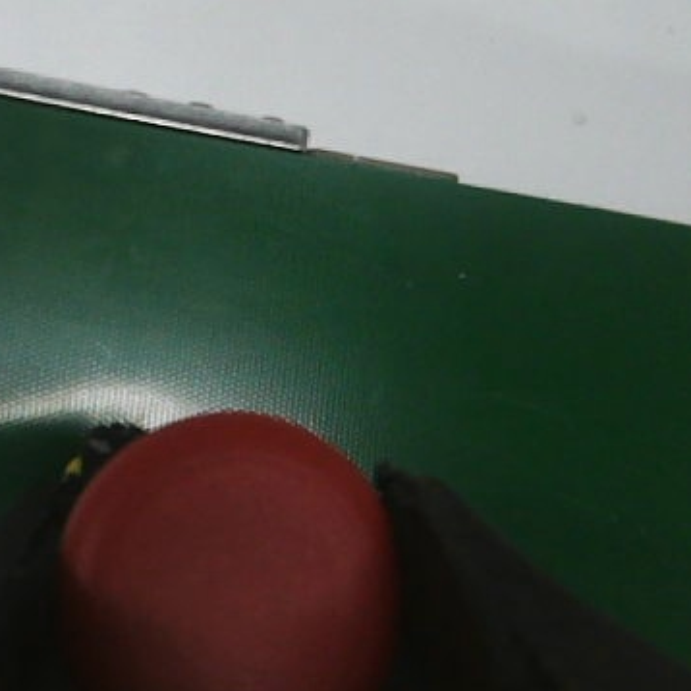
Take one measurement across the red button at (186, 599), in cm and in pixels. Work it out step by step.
Real size: about 3.5 cm
Endpoints: (62, 599), (396, 599)
Size in pixels = 396 - 62 = 334 px
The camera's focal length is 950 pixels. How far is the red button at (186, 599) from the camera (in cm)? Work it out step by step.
Depth = focal length * real size / size in pixels = 950 * 3.5 / 334 = 10.0 cm
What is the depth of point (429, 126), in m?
0.276
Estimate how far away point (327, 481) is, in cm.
10.5
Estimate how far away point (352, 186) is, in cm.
19.4
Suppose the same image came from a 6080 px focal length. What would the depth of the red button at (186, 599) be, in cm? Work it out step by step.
Depth = focal length * real size / size in pixels = 6080 * 3.5 / 334 = 63.7 cm
